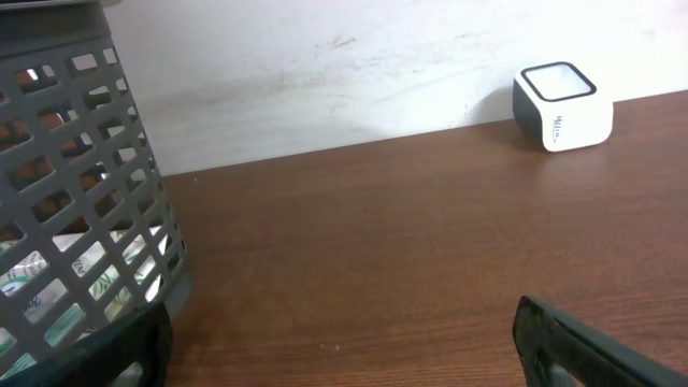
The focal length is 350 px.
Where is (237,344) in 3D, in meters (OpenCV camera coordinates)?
(-0.096, 0.133, 0.307)

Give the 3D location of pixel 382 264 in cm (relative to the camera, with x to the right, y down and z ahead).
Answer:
(3.7, 7.2, 35.7)

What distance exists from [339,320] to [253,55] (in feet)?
1.47

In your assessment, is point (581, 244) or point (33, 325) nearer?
point (33, 325)

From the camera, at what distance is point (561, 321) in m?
0.08

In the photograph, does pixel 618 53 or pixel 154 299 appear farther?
pixel 618 53

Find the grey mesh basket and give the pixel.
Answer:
(74, 194)

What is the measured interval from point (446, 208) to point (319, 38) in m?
0.33

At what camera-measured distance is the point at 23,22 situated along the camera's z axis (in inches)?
7.64

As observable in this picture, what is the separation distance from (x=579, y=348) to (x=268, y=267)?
350 millimetres

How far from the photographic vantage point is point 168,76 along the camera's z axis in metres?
0.59

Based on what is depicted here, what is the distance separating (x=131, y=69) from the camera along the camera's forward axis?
58.8 cm

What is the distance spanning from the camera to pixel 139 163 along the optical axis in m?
0.29

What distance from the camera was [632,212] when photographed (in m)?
0.35

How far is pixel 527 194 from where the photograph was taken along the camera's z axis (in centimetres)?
40.8

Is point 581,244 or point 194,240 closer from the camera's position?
point 581,244

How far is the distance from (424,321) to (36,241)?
273 mm

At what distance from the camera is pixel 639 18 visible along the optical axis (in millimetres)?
507
